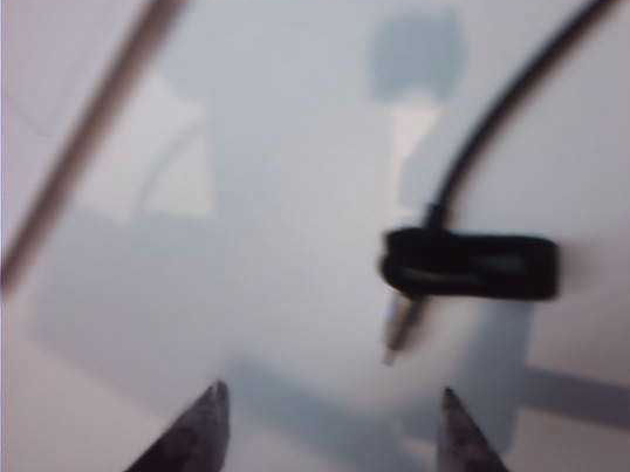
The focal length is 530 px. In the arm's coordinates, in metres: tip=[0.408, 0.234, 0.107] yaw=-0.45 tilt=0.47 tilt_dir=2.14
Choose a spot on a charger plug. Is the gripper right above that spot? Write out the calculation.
Charger plug: pixel (399, 333)
Spot straight below the gripper: (428, 277)
Gap right in the image: about -0.011 m
Gap up in the image: about -0.024 m
Image right, in the arm's axes = (cos(yaw), sin(yaw)) = (cos(-0.45), sin(-0.45)) = (0.900, -0.435)
Image up, in the arm's axes = (-sin(yaw), cos(yaw)) = (0.435, 0.900)
Move = gap right * image right + gap up * image up = -0.011 * (0.900, -0.435) + (-0.024) * (0.435, 0.900) = (-0.020, -0.017) m
New position = tip + move = (0.408, 0.234) + (-0.020, -0.017) = (0.388, 0.217) m
Distance to move = sqrt((-0.020)^2 + (-0.017)^2) = 0.026 m
Lined up (within 0.02 m)? 0.026 >= 0.02, so no
